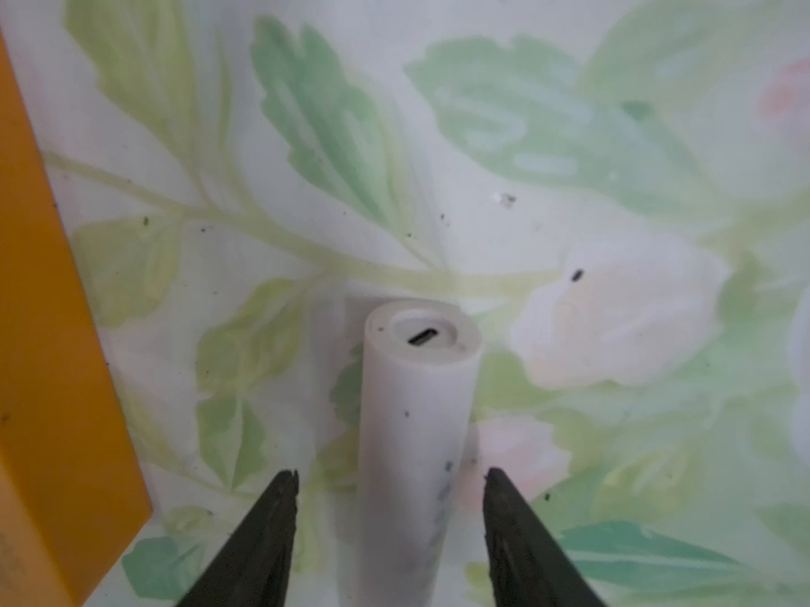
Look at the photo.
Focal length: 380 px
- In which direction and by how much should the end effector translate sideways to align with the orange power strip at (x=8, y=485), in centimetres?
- left by 9.3 cm
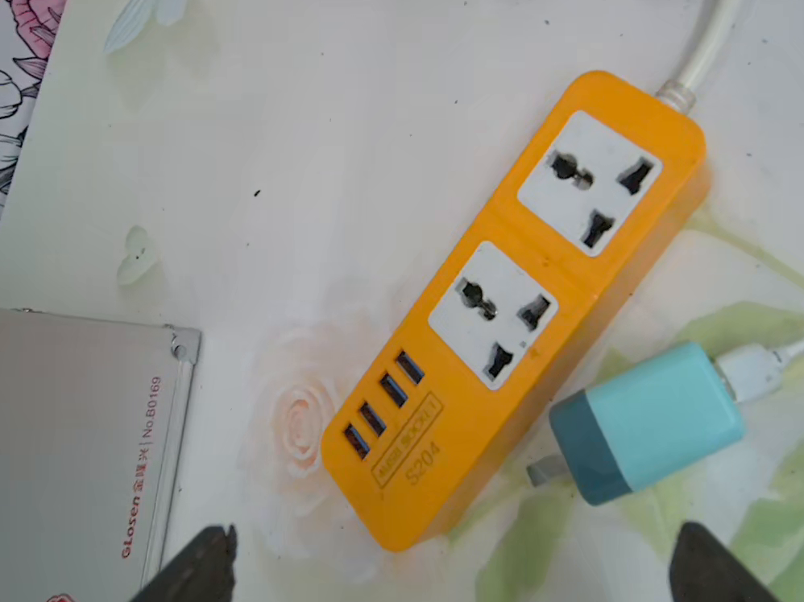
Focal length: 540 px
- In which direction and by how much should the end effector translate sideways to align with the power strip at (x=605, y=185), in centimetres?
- right by 4.6 cm
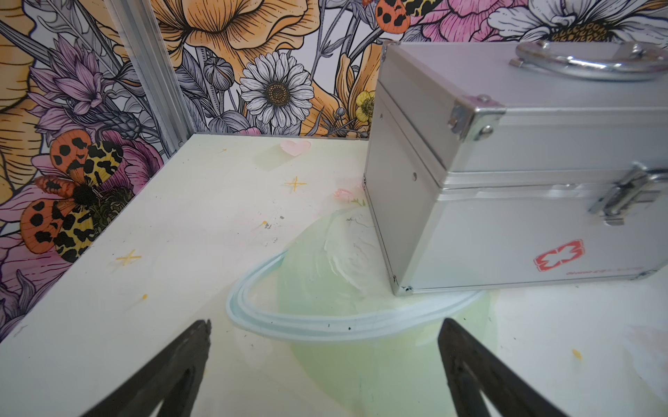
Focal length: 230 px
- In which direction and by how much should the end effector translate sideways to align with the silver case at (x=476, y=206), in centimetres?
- right by 8.8 cm
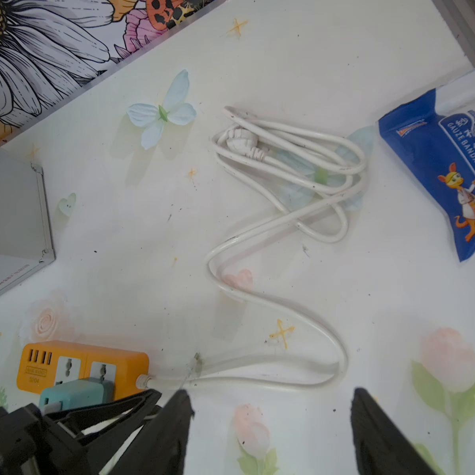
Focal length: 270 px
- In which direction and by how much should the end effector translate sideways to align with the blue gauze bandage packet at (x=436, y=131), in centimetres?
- right by 14.3 cm
